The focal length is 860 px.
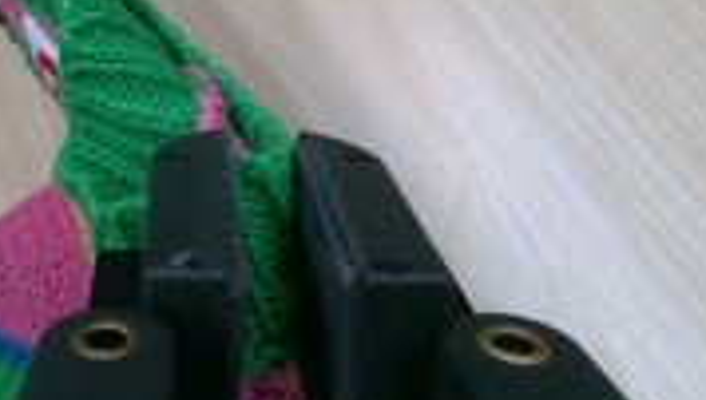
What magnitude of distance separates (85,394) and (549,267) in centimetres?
20.5

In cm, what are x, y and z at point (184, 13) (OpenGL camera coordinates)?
(-6.0, 6.7, -30.1)

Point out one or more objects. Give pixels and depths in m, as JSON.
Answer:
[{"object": "green collar", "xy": [101, 69], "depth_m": 0.112}]

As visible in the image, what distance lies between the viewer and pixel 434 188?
26.6 centimetres

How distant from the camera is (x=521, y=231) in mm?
259

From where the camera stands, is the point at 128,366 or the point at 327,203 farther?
the point at 327,203

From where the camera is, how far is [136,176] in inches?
4.33

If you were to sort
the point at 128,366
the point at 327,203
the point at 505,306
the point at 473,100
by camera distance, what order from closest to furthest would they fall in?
the point at 128,366
the point at 327,203
the point at 505,306
the point at 473,100

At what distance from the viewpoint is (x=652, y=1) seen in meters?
0.294

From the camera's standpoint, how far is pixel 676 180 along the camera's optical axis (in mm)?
265

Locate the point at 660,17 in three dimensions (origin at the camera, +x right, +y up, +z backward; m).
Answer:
(0.094, 0.058, -0.291)

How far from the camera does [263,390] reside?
0.096 m

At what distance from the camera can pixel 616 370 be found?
0.241 m

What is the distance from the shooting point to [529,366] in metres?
0.071

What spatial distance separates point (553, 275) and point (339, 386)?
18.1 centimetres

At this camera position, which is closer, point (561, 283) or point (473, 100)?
point (561, 283)

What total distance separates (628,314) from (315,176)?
17.1cm
